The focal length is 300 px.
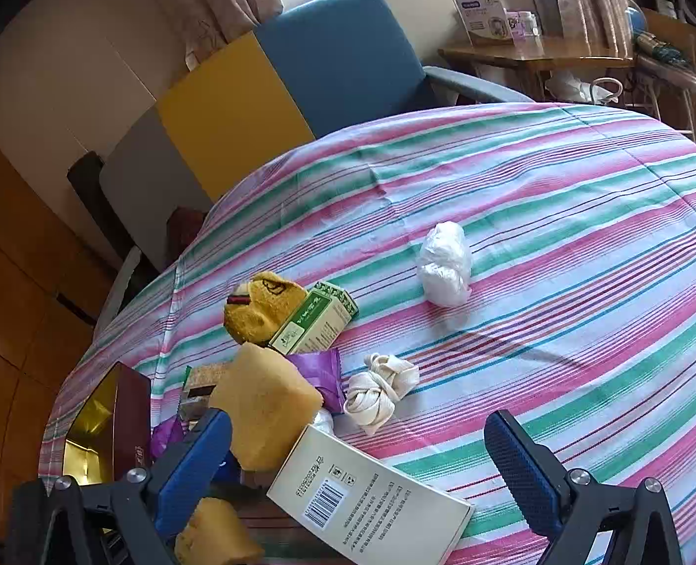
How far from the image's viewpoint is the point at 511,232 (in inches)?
9.55

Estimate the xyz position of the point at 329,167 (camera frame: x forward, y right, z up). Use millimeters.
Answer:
(375, -24, 151)

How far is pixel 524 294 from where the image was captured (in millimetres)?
202

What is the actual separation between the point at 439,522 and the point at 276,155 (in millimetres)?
913

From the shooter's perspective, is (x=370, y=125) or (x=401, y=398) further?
(x=370, y=125)

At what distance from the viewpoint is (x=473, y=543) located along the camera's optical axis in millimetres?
111

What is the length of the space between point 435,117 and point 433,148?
6.3 cm

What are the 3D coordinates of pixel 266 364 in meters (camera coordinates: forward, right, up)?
(0.163, -0.046, -0.046)

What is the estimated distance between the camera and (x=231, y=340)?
305mm

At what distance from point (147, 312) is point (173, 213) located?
57.9 centimetres

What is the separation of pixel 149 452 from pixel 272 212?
13.40 inches

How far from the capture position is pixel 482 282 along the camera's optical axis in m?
0.23

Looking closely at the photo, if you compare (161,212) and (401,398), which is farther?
(161,212)

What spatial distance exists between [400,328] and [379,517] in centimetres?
14.7

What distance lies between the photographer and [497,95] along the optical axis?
18.24 inches

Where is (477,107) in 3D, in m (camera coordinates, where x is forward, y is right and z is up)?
(0.377, 0.191, 0.274)

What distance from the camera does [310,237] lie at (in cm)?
35.9

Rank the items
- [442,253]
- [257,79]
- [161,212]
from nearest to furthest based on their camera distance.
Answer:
[442,253], [257,79], [161,212]

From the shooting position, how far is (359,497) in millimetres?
115

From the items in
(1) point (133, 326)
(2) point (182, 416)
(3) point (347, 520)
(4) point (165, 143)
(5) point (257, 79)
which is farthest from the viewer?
(4) point (165, 143)

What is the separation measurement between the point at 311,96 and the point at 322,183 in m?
0.55

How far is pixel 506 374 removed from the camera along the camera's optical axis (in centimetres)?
17.2
